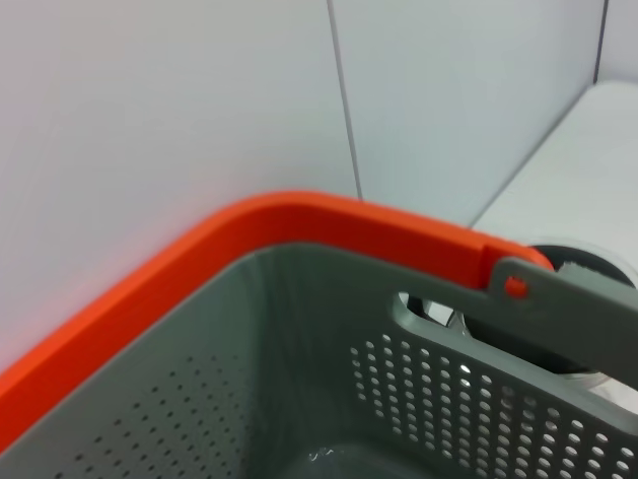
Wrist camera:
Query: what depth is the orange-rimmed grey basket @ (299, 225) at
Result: roughly 284mm
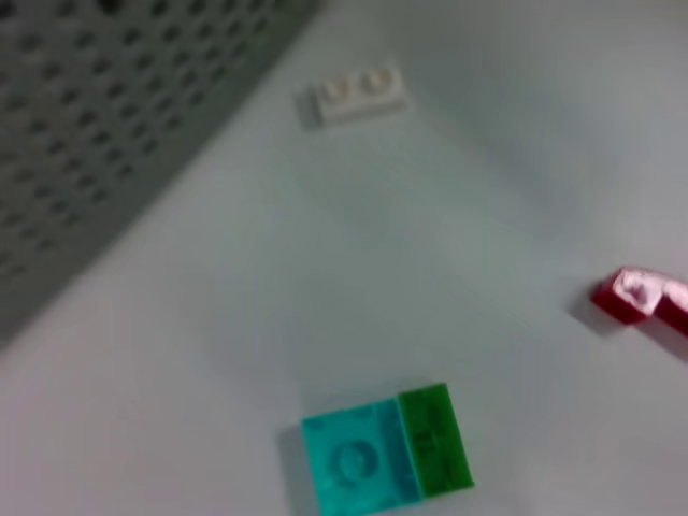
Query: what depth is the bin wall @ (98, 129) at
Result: roughly 171mm
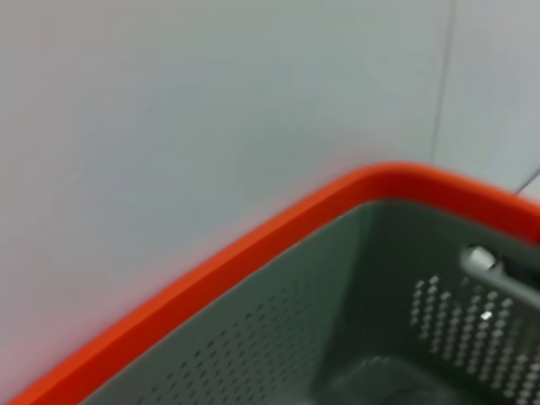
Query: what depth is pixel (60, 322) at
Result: roughly 257mm
